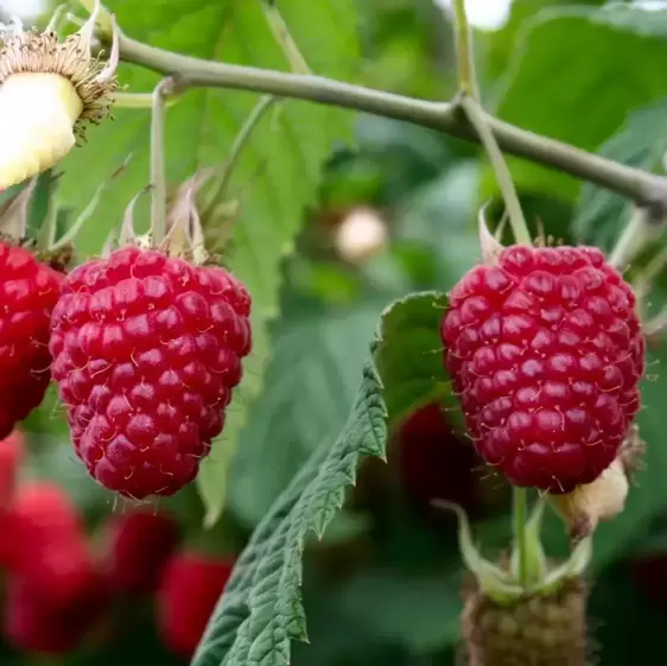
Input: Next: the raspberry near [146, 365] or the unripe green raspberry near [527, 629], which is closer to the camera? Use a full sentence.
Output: The nearer to the camera, of the raspberry near [146, 365] and the unripe green raspberry near [527, 629], is the raspberry.
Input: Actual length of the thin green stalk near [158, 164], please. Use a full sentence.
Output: Measured end to end, the thin green stalk near [158, 164] is approximately 16 mm.
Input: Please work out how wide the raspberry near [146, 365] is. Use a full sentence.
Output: To fit around the raspberry near [146, 365], the fingers should spread 17 mm.
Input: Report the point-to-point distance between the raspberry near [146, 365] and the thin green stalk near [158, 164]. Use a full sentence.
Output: The raspberry near [146, 365] and the thin green stalk near [158, 164] sit about 21 mm from each other.
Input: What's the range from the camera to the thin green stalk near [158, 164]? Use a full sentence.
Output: From the viewpoint of this photo, the thin green stalk near [158, 164] is 174 mm away.
